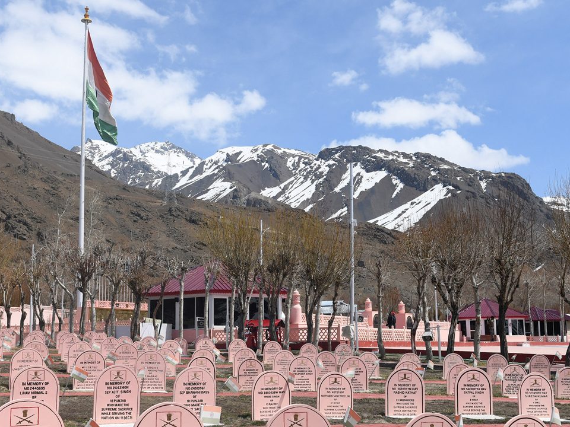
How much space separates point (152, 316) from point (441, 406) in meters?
29.8

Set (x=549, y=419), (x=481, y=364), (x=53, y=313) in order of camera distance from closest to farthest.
(x=549, y=419)
(x=481, y=364)
(x=53, y=313)

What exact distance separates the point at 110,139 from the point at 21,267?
776 inches

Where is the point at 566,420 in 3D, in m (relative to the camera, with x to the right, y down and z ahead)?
(4.30, 3.17, 10.66)

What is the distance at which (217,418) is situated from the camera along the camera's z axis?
26.3ft

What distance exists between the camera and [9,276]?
43.8 meters

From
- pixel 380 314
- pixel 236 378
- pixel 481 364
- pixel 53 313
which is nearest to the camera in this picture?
pixel 236 378

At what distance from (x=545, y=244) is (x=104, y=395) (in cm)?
2150

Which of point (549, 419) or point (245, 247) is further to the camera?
point (245, 247)

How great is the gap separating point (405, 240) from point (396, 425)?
19.2 m

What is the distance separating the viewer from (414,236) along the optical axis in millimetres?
28276

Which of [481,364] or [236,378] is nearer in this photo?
[236,378]

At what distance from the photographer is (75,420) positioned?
33.2ft

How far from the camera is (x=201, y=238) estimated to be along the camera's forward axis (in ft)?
104

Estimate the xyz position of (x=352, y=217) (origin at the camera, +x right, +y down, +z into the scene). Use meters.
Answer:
(2.90, 0.19, 29.87)

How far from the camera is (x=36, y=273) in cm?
3422

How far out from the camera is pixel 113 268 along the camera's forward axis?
30.9 metres

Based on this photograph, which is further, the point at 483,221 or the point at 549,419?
the point at 483,221

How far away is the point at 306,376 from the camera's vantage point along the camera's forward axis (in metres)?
13.2

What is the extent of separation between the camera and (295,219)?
1151 inches

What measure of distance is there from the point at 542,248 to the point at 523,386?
1825 centimetres

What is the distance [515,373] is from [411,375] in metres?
3.95

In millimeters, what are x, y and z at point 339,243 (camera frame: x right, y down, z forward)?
(2239, 1238, 28643)
